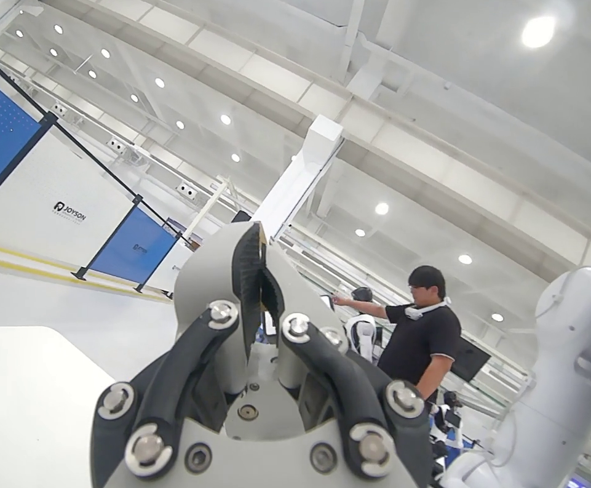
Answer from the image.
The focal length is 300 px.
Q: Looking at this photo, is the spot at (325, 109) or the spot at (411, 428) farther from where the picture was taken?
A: the spot at (325, 109)
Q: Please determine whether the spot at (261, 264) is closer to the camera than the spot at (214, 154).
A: yes
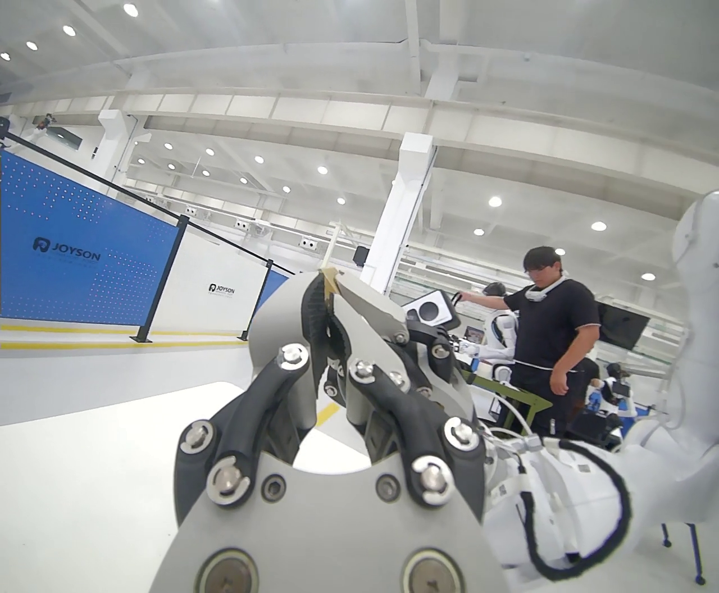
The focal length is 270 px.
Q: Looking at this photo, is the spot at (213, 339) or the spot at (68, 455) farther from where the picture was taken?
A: the spot at (213, 339)
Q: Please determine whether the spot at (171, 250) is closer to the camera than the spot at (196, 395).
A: no
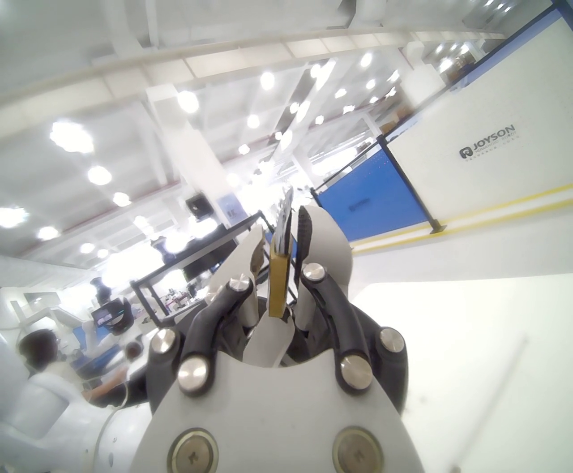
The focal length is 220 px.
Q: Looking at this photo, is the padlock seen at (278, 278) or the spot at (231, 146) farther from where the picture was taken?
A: the spot at (231, 146)
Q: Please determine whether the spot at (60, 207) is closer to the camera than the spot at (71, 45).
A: no
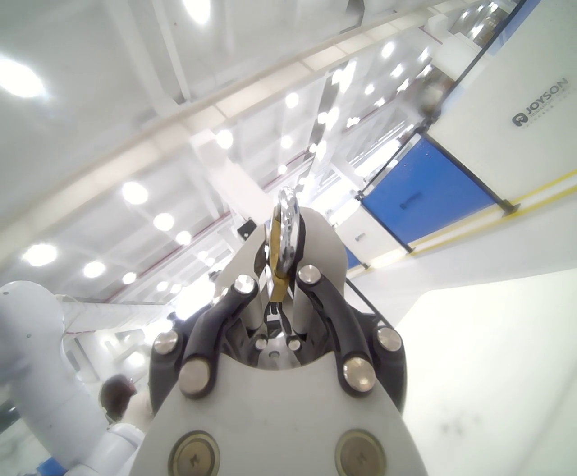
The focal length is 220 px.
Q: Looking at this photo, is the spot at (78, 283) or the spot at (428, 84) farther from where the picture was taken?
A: the spot at (428, 84)
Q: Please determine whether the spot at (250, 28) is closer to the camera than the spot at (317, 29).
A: yes
